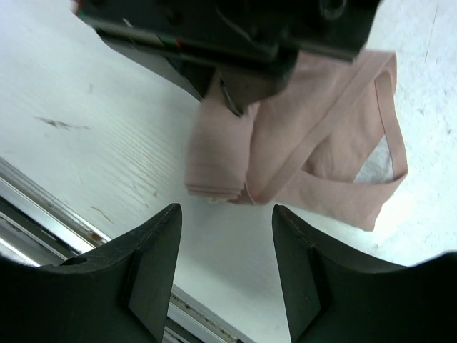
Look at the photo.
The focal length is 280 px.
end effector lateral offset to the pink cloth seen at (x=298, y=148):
Right 4.5 cm
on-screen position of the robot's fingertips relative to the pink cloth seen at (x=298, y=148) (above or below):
Below
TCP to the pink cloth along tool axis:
3.3 cm
